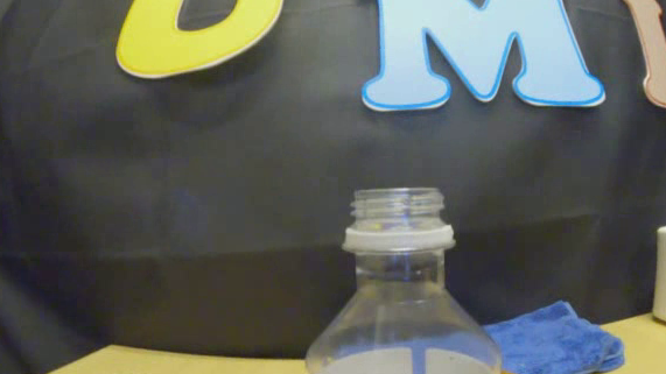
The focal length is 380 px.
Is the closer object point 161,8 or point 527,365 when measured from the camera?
point 527,365

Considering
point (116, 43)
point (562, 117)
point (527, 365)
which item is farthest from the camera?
point (116, 43)

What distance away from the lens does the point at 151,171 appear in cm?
50.9

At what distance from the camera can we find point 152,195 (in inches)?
19.94

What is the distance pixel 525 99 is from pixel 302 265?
414mm

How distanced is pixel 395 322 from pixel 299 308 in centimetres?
43.7

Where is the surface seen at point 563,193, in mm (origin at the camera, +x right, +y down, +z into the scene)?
(331, 7, 463)

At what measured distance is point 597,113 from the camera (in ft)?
1.552

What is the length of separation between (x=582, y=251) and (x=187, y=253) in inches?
22.94

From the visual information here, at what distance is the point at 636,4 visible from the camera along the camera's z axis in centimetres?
50.0

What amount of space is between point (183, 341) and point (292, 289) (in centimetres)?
22.3

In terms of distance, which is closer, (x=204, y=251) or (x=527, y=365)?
(x=527, y=365)

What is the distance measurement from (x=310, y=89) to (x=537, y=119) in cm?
32.9

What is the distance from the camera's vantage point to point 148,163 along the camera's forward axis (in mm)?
511

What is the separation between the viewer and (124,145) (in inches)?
20.28

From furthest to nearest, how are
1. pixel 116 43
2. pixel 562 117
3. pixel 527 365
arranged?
pixel 116 43
pixel 562 117
pixel 527 365

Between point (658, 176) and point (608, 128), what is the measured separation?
0.490 feet

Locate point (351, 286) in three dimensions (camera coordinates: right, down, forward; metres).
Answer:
(0.023, 0.150, 0.483)

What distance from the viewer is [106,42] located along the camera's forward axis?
541 millimetres

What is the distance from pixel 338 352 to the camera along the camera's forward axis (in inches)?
3.55

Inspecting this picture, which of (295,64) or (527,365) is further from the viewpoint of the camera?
(295,64)

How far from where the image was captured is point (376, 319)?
0.090m

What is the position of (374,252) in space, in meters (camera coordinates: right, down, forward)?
(0.010, 0.019, 0.093)
